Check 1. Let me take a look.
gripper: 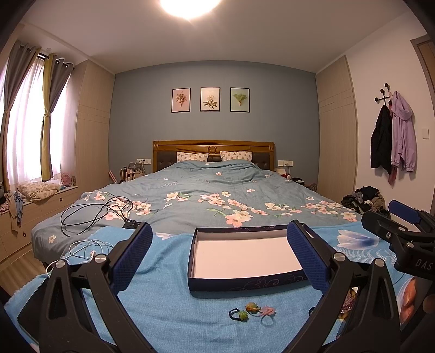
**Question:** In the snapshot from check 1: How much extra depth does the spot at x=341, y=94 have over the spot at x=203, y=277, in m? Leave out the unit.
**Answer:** 1.43

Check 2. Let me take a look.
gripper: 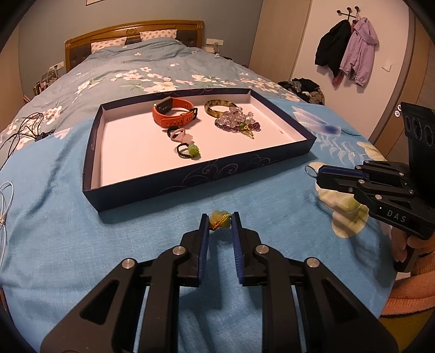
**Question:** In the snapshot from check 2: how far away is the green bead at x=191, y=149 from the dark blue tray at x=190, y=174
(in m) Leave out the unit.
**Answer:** 0.05

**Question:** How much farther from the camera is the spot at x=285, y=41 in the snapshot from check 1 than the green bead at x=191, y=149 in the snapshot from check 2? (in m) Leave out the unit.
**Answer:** 1.36

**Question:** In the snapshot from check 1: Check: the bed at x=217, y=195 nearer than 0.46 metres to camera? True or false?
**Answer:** false

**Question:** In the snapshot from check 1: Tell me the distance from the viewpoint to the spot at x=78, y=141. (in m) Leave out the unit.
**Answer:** 1.69

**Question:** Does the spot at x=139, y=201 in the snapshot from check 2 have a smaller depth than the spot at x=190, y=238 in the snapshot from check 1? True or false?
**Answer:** true

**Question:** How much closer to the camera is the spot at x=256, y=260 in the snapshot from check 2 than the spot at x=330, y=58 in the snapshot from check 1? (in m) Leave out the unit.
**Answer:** 1.53

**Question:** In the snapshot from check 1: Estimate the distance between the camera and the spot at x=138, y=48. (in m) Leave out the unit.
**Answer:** 1.67

